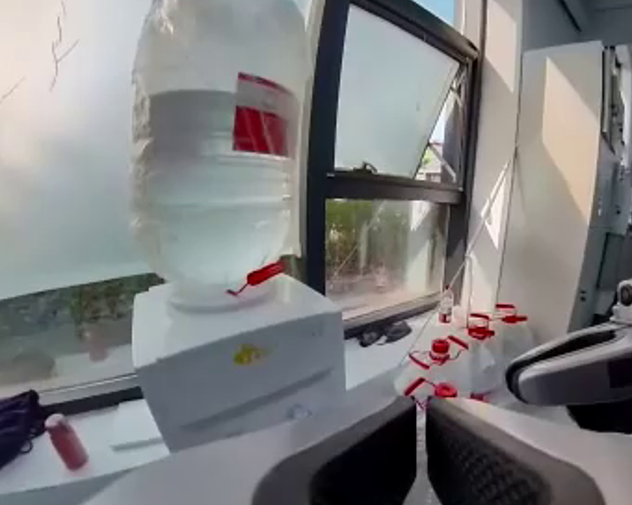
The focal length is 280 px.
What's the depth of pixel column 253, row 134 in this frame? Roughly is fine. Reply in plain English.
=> Approximately 377 millimeters.
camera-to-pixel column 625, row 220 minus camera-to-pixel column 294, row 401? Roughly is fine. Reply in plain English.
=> That's about 667 millimeters.
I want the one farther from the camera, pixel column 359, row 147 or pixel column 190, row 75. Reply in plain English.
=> Looks like pixel column 359, row 147.
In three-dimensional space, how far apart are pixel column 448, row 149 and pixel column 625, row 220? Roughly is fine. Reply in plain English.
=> roughly 1403 millimeters
